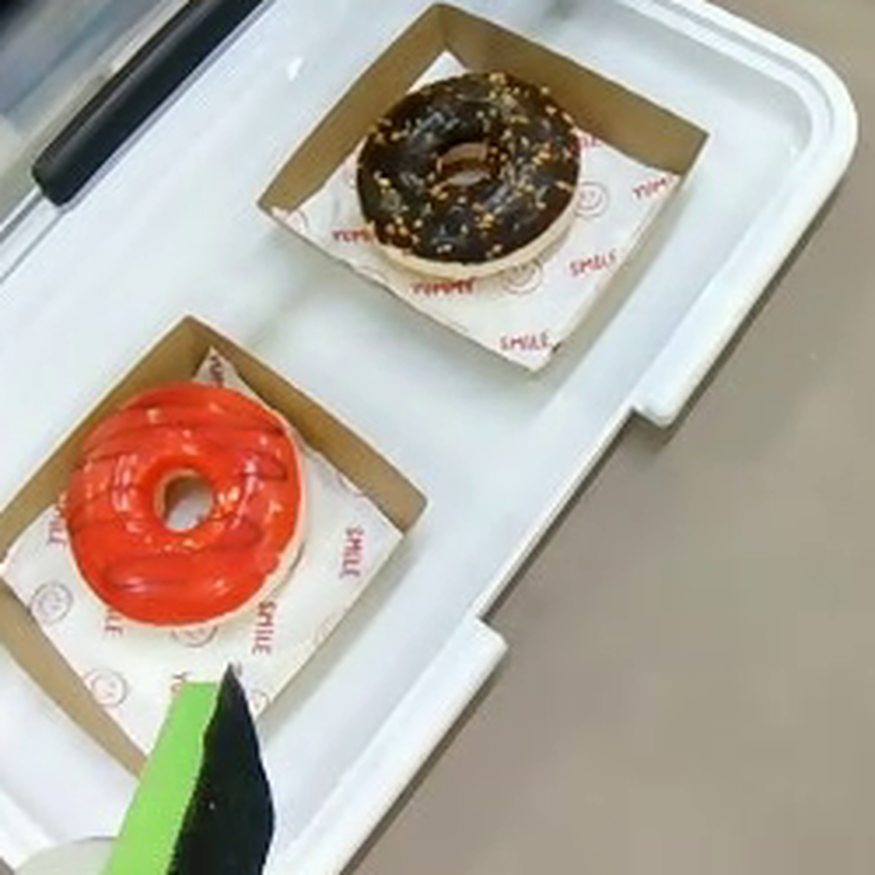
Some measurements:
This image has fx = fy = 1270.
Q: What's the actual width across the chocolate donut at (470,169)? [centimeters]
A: 9.1 cm
